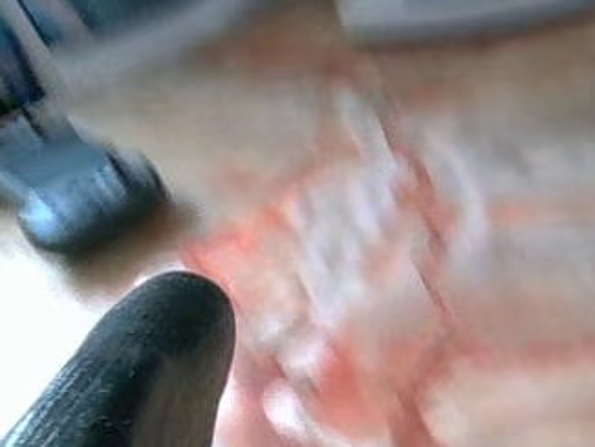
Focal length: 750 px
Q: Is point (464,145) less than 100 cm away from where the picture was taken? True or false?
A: true
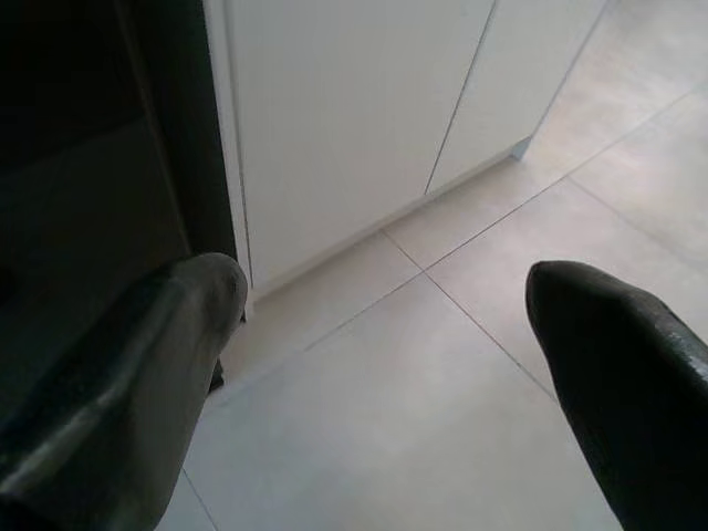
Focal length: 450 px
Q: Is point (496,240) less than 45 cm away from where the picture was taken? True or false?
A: false
